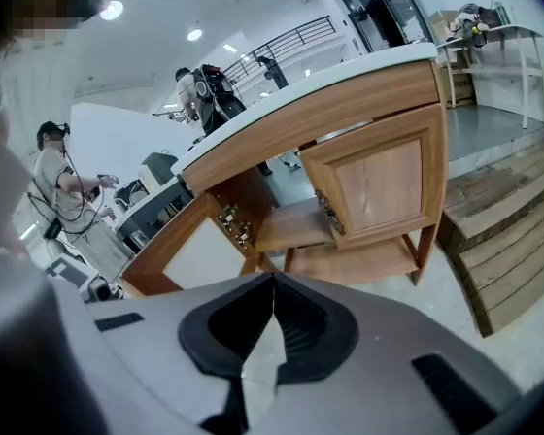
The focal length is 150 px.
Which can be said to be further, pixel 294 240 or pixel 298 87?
pixel 294 240

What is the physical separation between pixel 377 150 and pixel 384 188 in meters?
0.084

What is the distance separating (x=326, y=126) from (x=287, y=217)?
0.382m

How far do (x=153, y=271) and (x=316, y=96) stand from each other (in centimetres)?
39.8

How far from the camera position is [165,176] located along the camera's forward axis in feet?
3.859

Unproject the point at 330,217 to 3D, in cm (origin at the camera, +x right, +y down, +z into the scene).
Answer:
(13.1, 0.2, 31.4)

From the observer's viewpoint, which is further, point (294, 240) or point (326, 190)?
point (294, 240)

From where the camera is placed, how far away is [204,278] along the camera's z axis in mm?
307

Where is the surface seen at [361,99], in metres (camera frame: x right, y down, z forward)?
(0.139, -0.180, 0.164)

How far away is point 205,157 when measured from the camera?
294mm

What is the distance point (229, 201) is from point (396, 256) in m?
0.658

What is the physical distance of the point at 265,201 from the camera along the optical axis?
67.5 cm

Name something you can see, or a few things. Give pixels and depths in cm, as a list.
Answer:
- cabinet [356, 104]: 17.1 cm

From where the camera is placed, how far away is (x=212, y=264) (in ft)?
1.099

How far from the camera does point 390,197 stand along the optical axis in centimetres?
25.7

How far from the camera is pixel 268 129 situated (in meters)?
0.230

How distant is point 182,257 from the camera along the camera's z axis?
272 mm

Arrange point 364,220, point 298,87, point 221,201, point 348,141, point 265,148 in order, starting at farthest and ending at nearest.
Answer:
point 221,201, point 364,220, point 265,148, point 348,141, point 298,87
